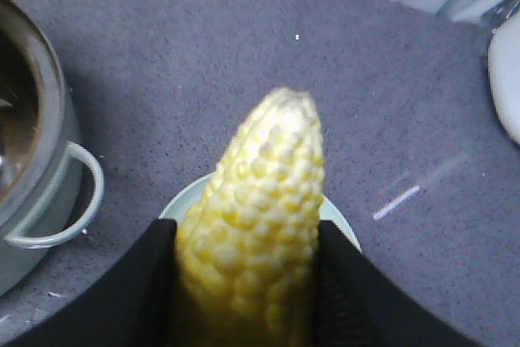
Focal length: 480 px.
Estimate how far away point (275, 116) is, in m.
0.11
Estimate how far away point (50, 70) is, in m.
0.33
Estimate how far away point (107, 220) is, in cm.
43.4
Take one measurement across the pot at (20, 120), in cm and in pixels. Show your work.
Real size ≈ 19.8 cm
Opposite edges: (20, 10), (20, 279)
Size in the image = 279 - 10 = 269 px
